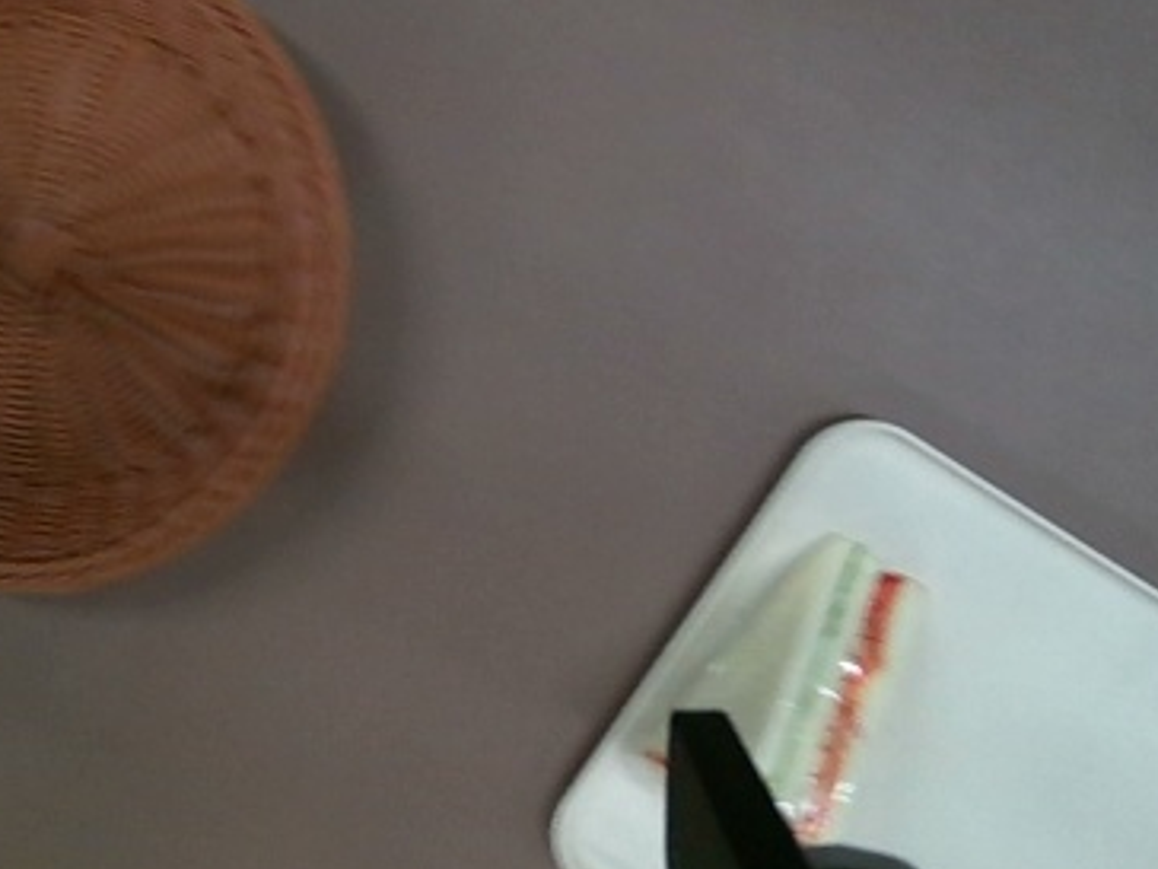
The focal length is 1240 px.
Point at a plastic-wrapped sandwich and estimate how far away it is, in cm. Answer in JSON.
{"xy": [803, 679], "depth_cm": 57.1}
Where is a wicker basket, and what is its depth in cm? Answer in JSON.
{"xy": [11, 218], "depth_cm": 56.0}
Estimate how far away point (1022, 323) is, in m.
0.551
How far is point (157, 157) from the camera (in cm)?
55.2
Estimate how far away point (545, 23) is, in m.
0.549
